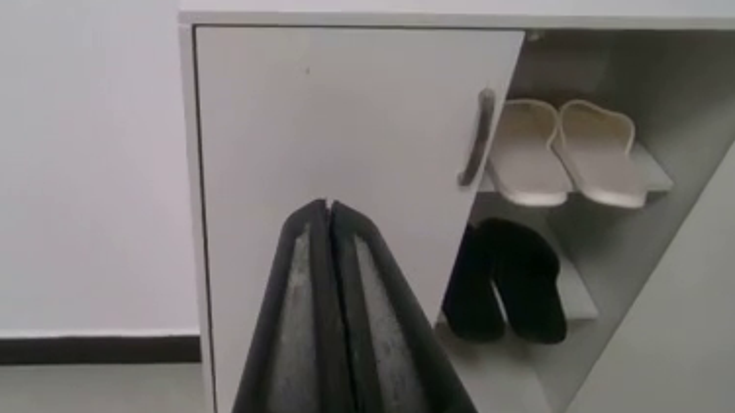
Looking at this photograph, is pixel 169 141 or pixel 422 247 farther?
pixel 169 141

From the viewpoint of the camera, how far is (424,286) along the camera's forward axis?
0.621 m

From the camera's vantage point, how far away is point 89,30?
2.180 ft

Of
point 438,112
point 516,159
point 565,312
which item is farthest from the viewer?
point 565,312

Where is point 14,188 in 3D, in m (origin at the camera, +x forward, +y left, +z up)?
(0.773, 0.454, 0.024)

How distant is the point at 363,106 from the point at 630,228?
41.2cm

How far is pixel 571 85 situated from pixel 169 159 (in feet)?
1.639

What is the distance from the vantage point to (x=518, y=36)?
1.544ft

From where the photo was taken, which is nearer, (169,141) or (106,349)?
(169,141)

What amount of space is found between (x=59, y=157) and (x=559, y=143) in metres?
0.577

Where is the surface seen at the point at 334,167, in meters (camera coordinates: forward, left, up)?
(0.507, 0.027, 0.030)

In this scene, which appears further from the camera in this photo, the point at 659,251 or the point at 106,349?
the point at 106,349

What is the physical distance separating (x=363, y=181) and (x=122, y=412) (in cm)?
66.8

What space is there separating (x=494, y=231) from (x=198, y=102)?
0.523 metres

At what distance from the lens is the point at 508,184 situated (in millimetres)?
625

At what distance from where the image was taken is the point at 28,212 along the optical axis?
79.9 centimetres

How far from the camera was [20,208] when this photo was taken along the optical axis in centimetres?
79.5

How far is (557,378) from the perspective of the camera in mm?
902

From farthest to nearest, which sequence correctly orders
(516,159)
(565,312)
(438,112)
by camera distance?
(565,312), (516,159), (438,112)

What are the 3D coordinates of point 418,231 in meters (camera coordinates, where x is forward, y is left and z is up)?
(0.574, -0.043, -0.023)

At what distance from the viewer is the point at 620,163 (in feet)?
2.214

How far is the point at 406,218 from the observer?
0.560m

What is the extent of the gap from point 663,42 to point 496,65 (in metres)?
0.315
